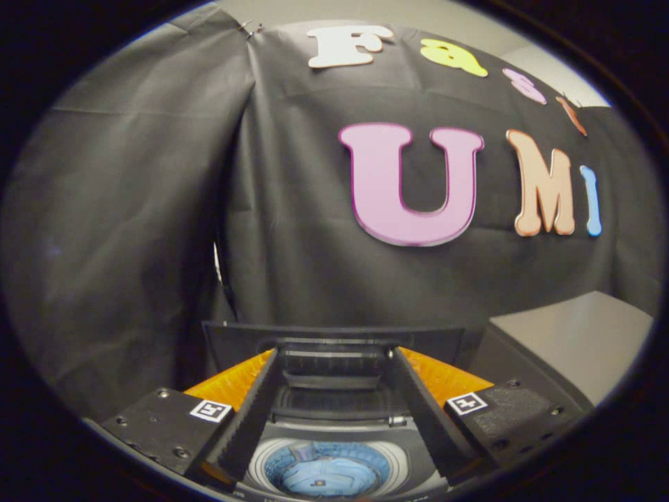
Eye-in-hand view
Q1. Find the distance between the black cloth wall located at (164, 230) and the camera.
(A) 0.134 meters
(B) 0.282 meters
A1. (B)

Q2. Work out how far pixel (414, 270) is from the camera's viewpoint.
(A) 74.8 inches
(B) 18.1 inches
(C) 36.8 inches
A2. (B)

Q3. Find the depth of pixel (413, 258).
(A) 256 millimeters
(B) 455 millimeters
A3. (B)

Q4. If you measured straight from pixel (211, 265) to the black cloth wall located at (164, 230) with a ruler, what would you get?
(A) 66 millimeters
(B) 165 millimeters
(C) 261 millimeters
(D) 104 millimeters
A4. (B)

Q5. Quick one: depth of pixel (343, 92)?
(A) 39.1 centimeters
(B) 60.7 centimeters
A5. (A)

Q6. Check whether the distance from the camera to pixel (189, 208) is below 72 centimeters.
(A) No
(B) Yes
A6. (B)

